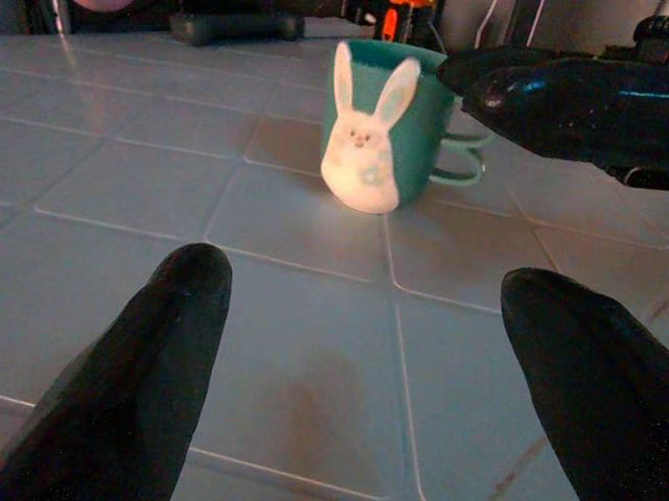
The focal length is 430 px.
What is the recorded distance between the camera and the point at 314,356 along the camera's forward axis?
17.4cm

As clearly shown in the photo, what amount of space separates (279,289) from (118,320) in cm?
13.7

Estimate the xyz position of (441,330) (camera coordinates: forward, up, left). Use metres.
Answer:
(0.194, -0.038, -0.047)

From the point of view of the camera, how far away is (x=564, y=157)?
0.451 ft

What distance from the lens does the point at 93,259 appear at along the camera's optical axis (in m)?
0.209

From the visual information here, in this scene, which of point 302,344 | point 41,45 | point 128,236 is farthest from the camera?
point 41,45

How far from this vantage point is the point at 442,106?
0.236 m

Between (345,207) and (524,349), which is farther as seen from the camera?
(345,207)

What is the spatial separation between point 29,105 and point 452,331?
1.258 feet

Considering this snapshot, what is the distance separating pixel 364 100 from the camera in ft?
0.768

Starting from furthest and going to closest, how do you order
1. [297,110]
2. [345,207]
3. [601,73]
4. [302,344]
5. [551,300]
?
[297,110] > [345,207] > [302,344] > [601,73] > [551,300]

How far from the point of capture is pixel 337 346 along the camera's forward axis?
180 millimetres

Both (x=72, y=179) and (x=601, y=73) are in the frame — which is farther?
(x=72, y=179)

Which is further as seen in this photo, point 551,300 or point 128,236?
point 128,236

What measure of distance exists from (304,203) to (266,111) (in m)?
0.167

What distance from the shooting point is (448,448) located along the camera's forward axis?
148 millimetres

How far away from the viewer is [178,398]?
69 mm

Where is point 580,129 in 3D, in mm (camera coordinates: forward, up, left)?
(129, 36, -74)

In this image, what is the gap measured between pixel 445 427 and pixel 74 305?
0.162 m

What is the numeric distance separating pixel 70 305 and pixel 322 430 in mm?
123

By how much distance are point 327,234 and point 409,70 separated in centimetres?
9.8

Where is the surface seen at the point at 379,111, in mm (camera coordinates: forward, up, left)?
(232, 75, -23)

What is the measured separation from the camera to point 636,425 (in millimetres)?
61
